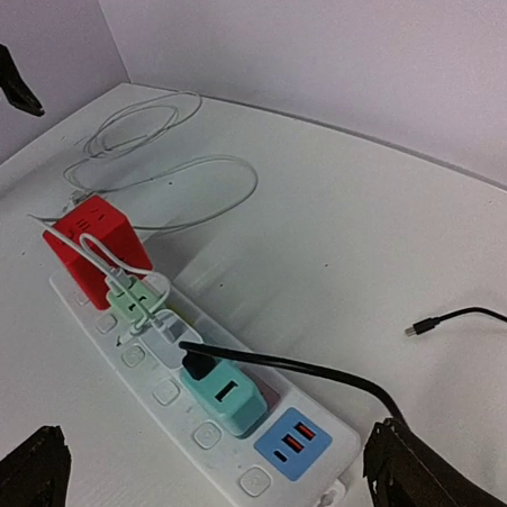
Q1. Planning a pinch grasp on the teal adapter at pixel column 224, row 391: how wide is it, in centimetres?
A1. 2.7 centimetres

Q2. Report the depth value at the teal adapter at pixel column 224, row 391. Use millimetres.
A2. 189 millimetres

